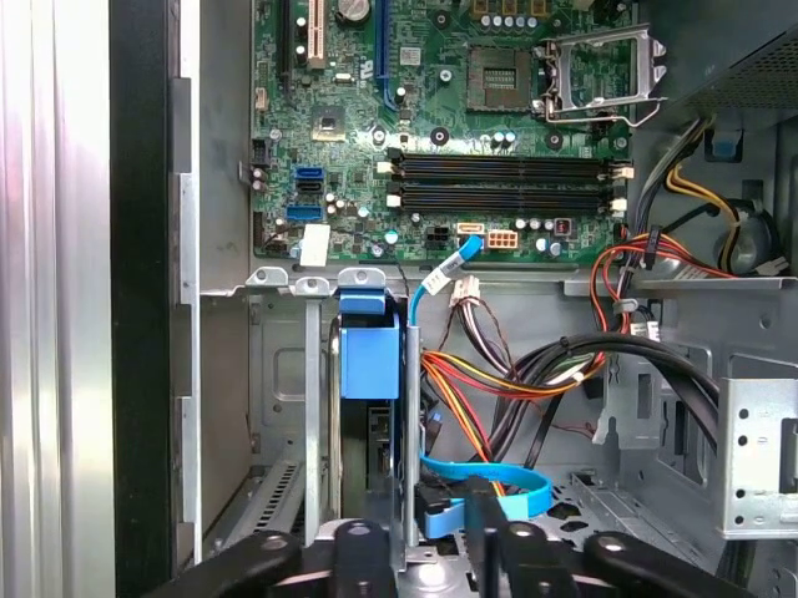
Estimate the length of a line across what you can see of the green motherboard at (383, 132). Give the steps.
Real span ≈ 24.3 cm
Edge pixels: (252, 132), (627, 132)
Span in pixels = 627 - 252 = 375 px
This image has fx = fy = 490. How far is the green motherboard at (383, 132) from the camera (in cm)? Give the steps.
Depth = focal length × real span / span in pixels = 490 × 24.3 / 375 = 31.8 cm
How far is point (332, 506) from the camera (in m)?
0.19
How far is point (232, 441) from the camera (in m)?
0.28
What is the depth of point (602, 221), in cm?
32.3
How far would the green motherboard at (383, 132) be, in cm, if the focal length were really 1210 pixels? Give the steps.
Depth = focal length × real span / span in pixels = 1210 × 24.3 / 375 = 78.4 cm
